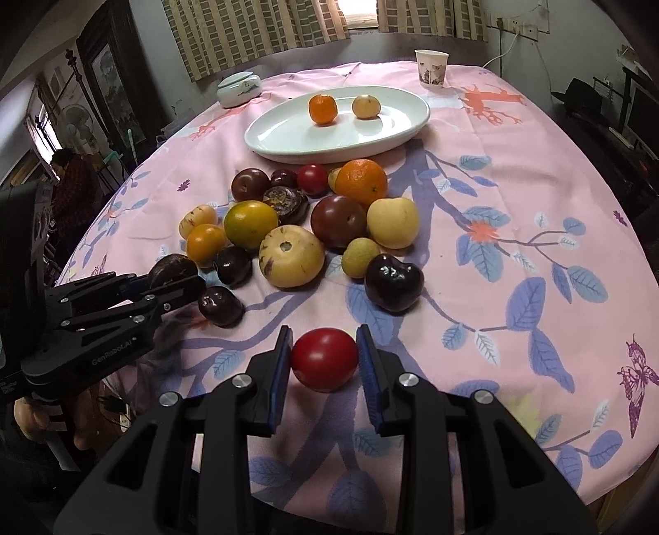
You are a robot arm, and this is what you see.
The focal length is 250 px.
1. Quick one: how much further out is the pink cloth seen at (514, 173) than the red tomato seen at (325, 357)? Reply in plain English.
The camera's distance to the pink cloth seen at (514, 173) is greater than its distance to the red tomato seen at (325, 357) by 3.9 inches.
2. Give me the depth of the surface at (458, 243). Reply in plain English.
The surface at (458, 243) sits 6.8 inches from the camera.
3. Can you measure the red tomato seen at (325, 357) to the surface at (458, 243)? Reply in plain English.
The estimated distance from the surface at (458, 243) to the red tomato seen at (325, 357) is 5.3 inches.
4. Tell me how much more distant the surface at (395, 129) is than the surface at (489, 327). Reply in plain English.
The depth of the surface at (395, 129) minus the depth of the surface at (489, 327) comes out to 6.0 inches.
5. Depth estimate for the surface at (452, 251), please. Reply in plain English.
Looking through the camera, the surface at (452, 251) is about 6.7 inches away.
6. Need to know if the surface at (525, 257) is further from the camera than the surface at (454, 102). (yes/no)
No
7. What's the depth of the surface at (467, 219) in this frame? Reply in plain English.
The distance from the camera to the surface at (467, 219) is 7.2 inches.
